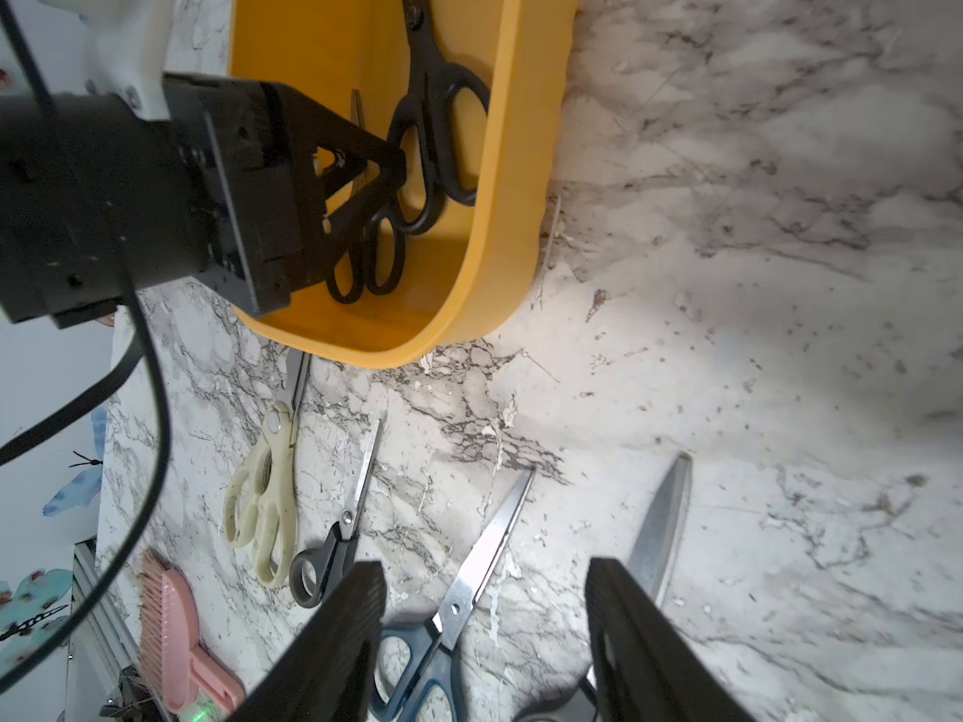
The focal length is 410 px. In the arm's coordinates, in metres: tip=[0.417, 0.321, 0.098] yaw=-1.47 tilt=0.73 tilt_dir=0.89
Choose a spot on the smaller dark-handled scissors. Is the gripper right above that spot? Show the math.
Smaller dark-handled scissors: pixel (322, 563)
Going straight down, the gripper lands at: (589, 491)
Gap right in the picture ≈ -0.165 m
Gap up in the picture ≈ -0.067 m
Picture right, in the arm's axes = (cos(yaw), sin(yaw)) = (cos(-1.47), sin(-1.47)) = (0.101, -0.995)
Picture up, in the arm's axes = (-sin(yaw), cos(yaw)) = (0.995, 0.101)
Move = gap right × picture right + gap up × picture up = -0.165 × (0.101, -0.995) + (-0.067) × (0.995, 0.101) = (-0.083, 0.157) m
Goal = tip + move = (0.417, 0.321) + (-0.083, 0.157) = (0.334, 0.478) m
Distance to move = √((-0.083)² + 0.157²) = 0.178 m
Lined up (within 0.02 m)? 0.178 ≥ 0.02, so no
